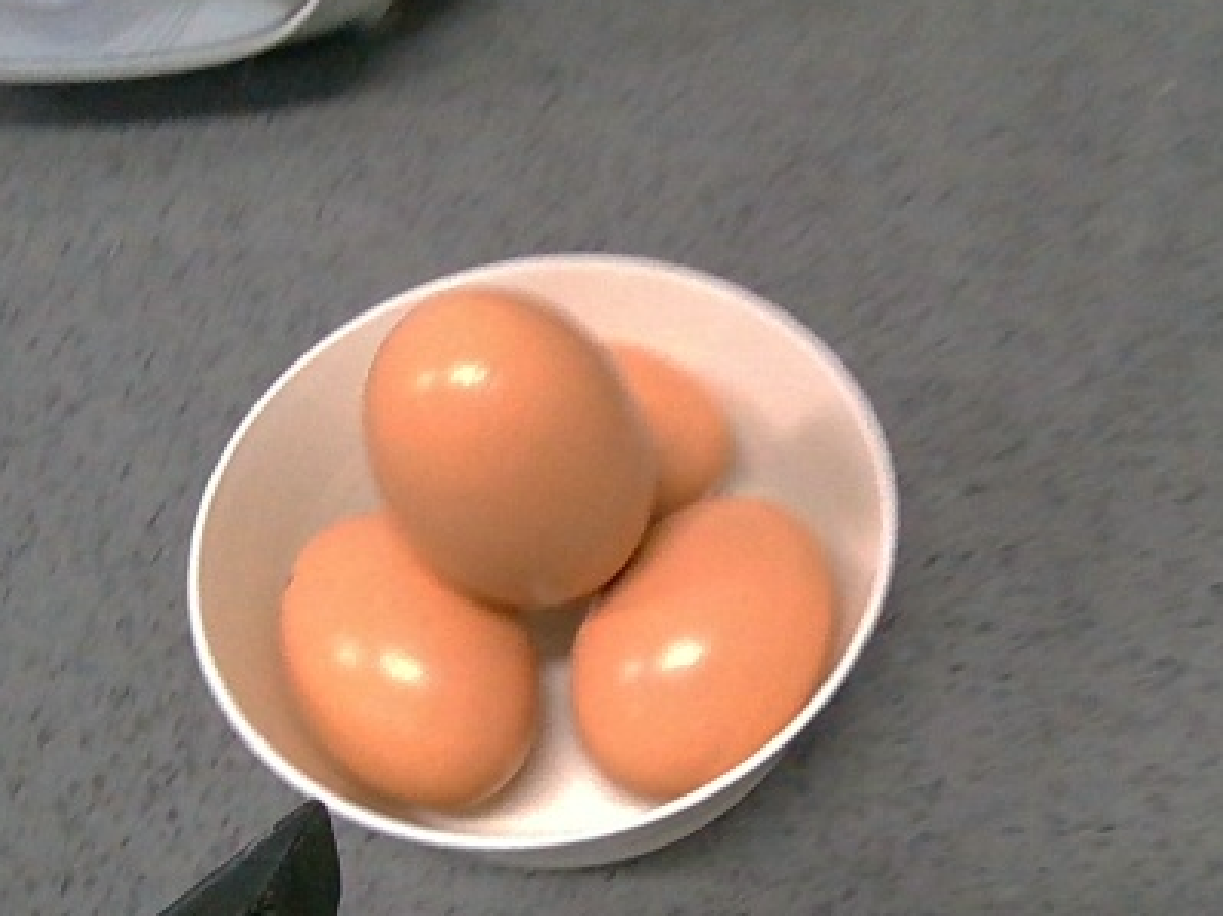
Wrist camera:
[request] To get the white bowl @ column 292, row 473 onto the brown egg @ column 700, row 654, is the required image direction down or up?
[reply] down
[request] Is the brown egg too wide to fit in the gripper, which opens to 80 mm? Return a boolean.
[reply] false
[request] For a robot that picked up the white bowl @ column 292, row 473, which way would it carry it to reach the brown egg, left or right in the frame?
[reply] right
